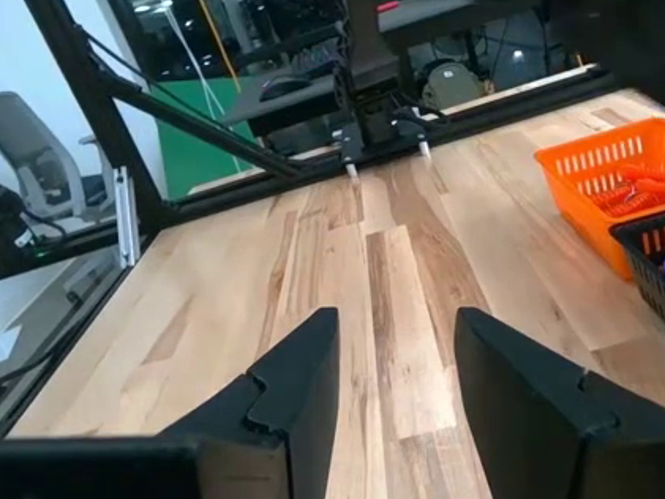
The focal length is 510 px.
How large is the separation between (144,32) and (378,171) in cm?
281.5

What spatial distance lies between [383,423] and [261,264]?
0.957 ft

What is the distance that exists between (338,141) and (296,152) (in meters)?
0.123

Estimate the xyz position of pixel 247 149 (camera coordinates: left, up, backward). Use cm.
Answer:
(12.4, 14.8, -76.3)

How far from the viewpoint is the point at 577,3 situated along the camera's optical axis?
200mm

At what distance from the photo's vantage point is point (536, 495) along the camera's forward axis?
0.071m

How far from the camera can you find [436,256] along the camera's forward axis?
454 mm

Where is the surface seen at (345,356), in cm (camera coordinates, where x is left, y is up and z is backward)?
(-1.0, -7.7, -37.7)

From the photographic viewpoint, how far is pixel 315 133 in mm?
1024

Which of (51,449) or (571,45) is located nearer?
(51,449)

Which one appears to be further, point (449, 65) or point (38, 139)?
point (449, 65)

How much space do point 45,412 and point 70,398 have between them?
0.069 feet

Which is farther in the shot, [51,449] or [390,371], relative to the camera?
[390,371]

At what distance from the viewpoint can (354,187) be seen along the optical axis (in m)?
0.679

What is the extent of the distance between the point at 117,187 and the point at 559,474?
2.438 ft

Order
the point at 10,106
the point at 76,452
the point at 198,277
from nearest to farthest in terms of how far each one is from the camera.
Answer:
1. the point at 76,452
2. the point at 198,277
3. the point at 10,106

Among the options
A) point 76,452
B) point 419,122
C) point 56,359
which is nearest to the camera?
point 76,452

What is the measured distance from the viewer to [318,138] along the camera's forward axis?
974 mm

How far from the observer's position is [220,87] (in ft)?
9.934

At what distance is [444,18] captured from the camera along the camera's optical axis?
1067 millimetres

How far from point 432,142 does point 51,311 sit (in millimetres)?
2853

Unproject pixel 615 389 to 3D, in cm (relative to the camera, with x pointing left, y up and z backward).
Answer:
(-3.8, -1.9, -6.8)

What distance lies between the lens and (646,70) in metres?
0.194
